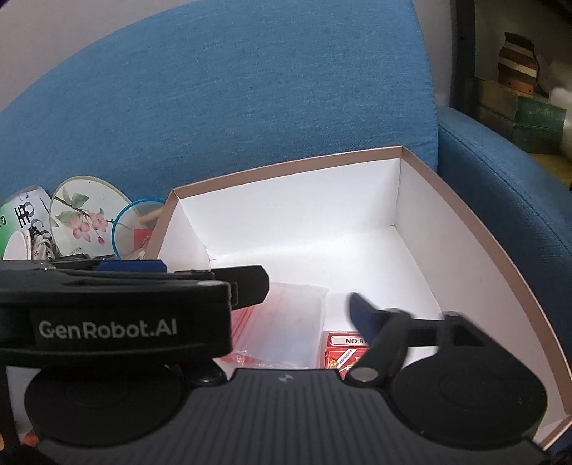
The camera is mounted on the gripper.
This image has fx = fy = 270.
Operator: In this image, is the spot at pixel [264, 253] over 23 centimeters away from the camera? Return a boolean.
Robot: True
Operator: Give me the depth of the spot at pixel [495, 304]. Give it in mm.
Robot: 151
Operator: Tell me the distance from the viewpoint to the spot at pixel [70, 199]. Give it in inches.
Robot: 11.2
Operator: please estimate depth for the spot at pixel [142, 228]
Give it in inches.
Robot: 12.1
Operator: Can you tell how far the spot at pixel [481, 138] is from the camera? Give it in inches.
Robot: 9.7
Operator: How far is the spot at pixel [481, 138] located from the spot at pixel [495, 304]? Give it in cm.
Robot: 21.0
